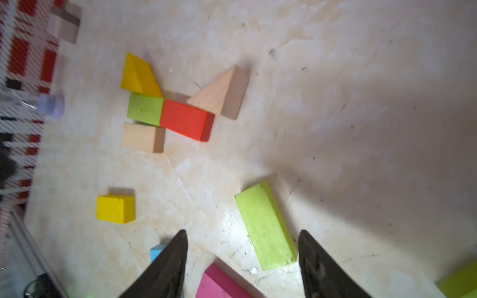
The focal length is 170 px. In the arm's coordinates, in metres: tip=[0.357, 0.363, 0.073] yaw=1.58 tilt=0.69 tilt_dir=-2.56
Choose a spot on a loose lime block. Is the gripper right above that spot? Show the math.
Loose lime block: at (265, 227)
Spot straight below the gripper: (263, 218)
Error right in the image ≈ 0.002 m
Error up in the image ≈ -0.007 m
Image right, in the arm's axes = (cos(yaw), sin(yaw)) = (cos(1.58), sin(1.58)) = (-0.009, 1.000)
Image up, in the arm's axes = (-sin(yaw), cos(yaw)) = (-1.000, -0.009)
Move = error right * image right + error up * image up = 0.002 * (-0.009, 1.000) + (-0.007) * (-1.000, -0.009) = (0.007, 0.002) m
Target = tip + move = (0.357, 0.363) + (0.007, 0.002) = (0.364, 0.365) m
Distance to move = sqrt(0.007^2 + 0.002^2) = 0.007 m
Lined up (within 0.02 m)? 0.007 < 0.02, so yes
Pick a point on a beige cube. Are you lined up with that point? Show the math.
Beige cube: at (66, 23)
Spot straight below the gripper: (263, 218)
Error right in the image ≈ -0.341 m
Error up in the image ≈ 0.265 m
Image right, in the arm's axes = (cos(yaw), sin(yaw)) = (cos(1.58), sin(1.58)) = (-0.009, 1.000)
Image up, in the arm's axes = (-sin(yaw), cos(yaw)) = (-1.000, -0.009)
Move = error right * image right + error up * image up = -0.341 * (-0.009, 1.000) + 0.265 * (-1.000, -0.009) = (-0.262, -0.343) m
Target = tip + move = (0.357, 0.363) + (-0.262, -0.343) = (0.095, 0.020) m
Distance to move = sqrt((-0.262)^2 + (-0.343)^2) = 0.432 m
Lined up (within 0.02 m)? 0.432 >= 0.02, so no
